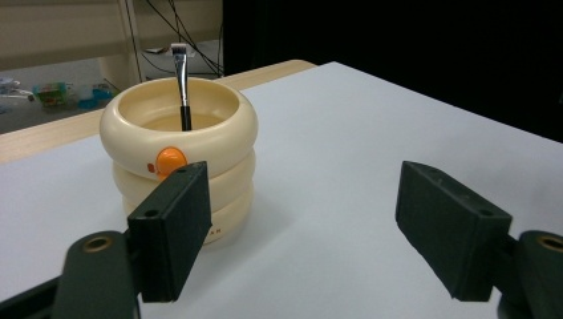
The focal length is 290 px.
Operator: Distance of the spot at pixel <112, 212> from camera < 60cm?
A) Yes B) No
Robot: A) Yes
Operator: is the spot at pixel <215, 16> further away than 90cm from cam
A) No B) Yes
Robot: B) Yes
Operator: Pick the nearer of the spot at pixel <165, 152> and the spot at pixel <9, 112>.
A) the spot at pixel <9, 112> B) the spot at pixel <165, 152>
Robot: B) the spot at pixel <165, 152>
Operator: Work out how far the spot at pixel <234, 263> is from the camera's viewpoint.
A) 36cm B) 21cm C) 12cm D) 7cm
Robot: B) 21cm
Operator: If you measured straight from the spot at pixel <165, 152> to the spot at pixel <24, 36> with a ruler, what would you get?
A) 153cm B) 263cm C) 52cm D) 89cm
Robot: A) 153cm
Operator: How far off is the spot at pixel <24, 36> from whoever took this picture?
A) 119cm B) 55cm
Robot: A) 119cm
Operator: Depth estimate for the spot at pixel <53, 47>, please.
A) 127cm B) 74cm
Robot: A) 127cm
